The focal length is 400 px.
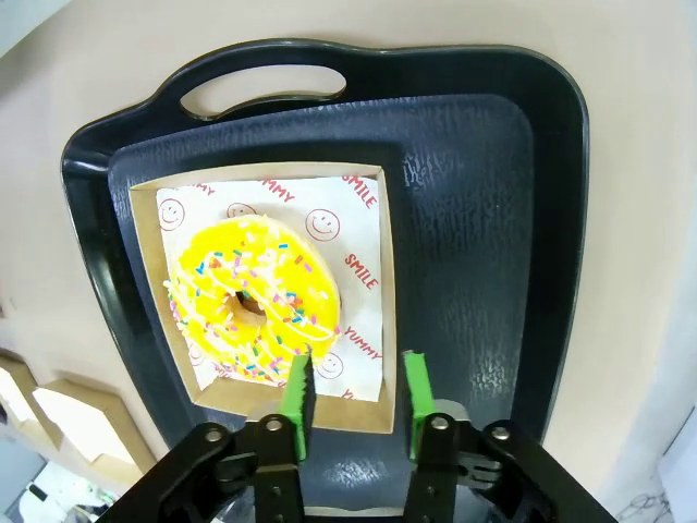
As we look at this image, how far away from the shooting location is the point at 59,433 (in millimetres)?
408

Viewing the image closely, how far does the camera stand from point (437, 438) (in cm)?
9.3

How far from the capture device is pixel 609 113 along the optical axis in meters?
0.146

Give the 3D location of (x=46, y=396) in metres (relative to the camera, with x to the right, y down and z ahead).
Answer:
(-0.336, 0.137, 0.324)

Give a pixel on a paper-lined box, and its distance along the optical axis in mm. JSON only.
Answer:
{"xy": [151, 270], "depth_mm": 193}

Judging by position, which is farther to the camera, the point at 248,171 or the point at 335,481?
the point at 335,481

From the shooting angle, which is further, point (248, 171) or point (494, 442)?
point (248, 171)

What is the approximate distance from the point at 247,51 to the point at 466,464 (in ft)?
0.535

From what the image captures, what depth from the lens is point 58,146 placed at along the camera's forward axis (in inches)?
8.58

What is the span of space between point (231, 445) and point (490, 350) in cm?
15.9

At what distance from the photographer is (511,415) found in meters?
0.226

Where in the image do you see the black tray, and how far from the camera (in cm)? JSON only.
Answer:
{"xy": [468, 218], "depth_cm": 18.2}

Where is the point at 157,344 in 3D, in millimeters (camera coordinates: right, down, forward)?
(-147, 56, 267)

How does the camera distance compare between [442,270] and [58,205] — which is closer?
[442,270]

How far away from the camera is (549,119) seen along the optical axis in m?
0.148

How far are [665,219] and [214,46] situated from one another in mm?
250

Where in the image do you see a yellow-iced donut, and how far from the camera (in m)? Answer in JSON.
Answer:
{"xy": [253, 288], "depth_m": 0.182}

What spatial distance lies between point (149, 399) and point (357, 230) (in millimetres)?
216

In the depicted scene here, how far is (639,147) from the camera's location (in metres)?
0.149

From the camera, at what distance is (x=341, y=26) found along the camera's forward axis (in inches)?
6.18
